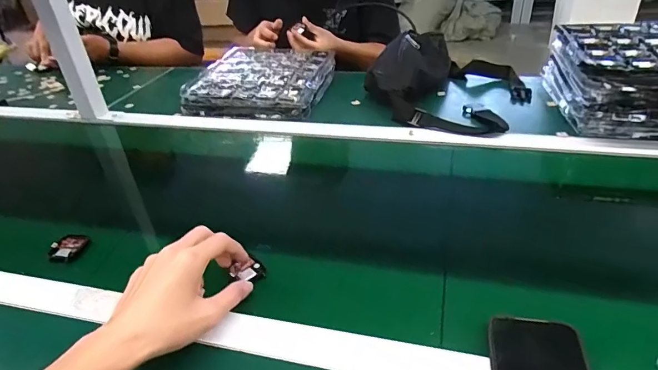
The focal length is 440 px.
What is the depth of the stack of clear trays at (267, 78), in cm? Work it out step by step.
Edges: (182, 86), (325, 91)
Real size ≈ 31.4 cm
Apparent size = √((325 − 182)² + (91 − 86)²) = 143 px
Depth = focal length × real size ÷ apparent size = 440 × 31.4 ÷ 143 = 96.6 cm
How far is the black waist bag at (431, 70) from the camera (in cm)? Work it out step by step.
Edges: (373, 63), (508, 129)
Real size ≈ 30.0 cm
Apparent size = √((508 − 373)² + (129 − 63)²) = 150 px
Depth = focal length × real size ÷ apparent size = 440 × 30.0 ÷ 150 = 88.0 cm
